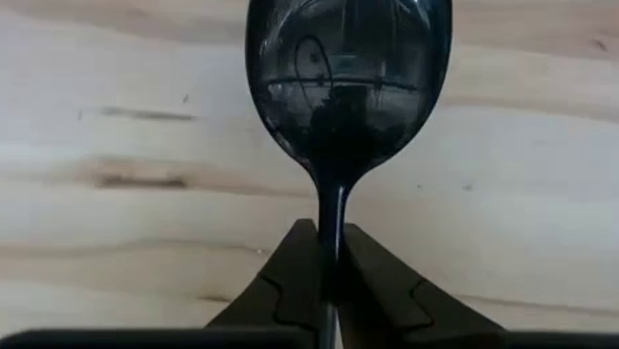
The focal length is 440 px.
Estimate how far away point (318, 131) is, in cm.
9.1
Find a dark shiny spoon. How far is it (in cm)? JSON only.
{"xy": [349, 22], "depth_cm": 8.6}
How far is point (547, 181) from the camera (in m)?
0.134
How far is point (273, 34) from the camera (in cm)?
8.9
